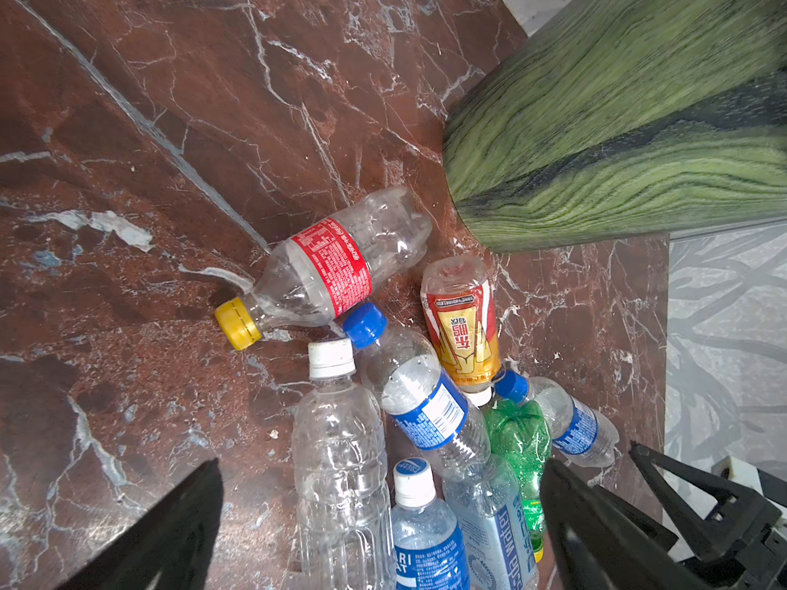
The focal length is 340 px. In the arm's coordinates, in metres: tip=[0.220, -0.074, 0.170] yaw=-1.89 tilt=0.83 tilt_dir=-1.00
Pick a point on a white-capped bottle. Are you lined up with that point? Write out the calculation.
White-capped bottle: pixel (344, 520)
Spot straight below the gripper: (238, 400)
Gap right in the image ≈ 0.051 m
Gap up in the image ≈ -0.063 m
Image right, in the arm's axes = (cos(yaw), sin(yaw)) = (cos(-1.89), sin(-1.89)) = (-0.314, -0.949)
Image up, in the arm's axes = (-sin(yaw), cos(yaw)) = (0.949, -0.314)
Move = gap right × image right + gap up × image up = 0.051 × (-0.314, -0.949) + (-0.063) × (0.949, -0.314) = (-0.076, -0.029) m
Goal = tip + move = (0.220, -0.074) + (-0.076, -0.029) = (0.144, -0.103) m
Length of the move = √((-0.076)² + (-0.029)²) = 0.081 m
Lined up (within 0.02 m)? 0.081 ≥ 0.02, so no
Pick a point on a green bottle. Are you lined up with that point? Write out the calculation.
Green bottle: pixel (520, 439)
Spot straight below the gripper: (238, 400)
Gap right in the image ≈ 0.236 m
Gap up in the image ≈ -0.047 m
Image right, in the arm's axes = (cos(yaw), sin(yaw)) = (cos(-1.89), sin(-1.89)) = (-0.314, -0.949)
Image up, in the arm's axes = (-sin(yaw), cos(yaw)) = (0.949, -0.314)
Move = gap right × image right + gap up × image up = 0.236 × (-0.314, -0.949) + (-0.047) × (0.949, -0.314) = (-0.119, -0.209) m
Goal = tip + move = (0.220, -0.074) + (-0.119, -0.209) = (0.101, -0.283) m
Length of the move = √((-0.119)² + (-0.209)²) = 0.241 m
Lined up (within 0.02 m)? 0.241 ≥ 0.02, so no
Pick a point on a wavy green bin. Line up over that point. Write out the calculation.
Wavy green bin: pixel (649, 121)
Spot straight below the gripper: (238, 400)
Gap right in the image ≈ 0.202 m
Gap up in the image ≈ 0.168 m
Image right, in the arm's axes = (cos(yaw), sin(yaw)) = (cos(-1.89), sin(-1.89)) = (-0.314, -0.949)
Image up, in the arm's axes = (-sin(yaw), cos(yaw)) = (0.949, -0.314)
Move = gap right × image right + gap up × image up = 0.202 × (-0.314, -0.949) + 0.168 × (0.949, -0.314) = (0.096, -0.244) m
Goal = tip + move = (0.220, -0.074) + (0.096, -0.244) = (0.316, -0.318) m
Length of the move = √(0.096² + (-0.244)²) = 0.262 m
Lined up before the move (within 0.02 m)? 0.262 ≥ 0.02, so no
